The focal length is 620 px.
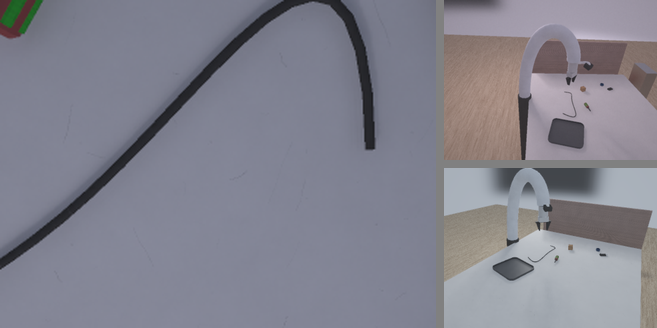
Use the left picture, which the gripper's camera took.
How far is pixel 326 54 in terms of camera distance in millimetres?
296

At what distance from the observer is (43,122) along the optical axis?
0.958ft

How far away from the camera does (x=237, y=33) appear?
0.29 metres

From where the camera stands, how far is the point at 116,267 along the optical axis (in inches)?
12.19

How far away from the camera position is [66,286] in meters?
0.31
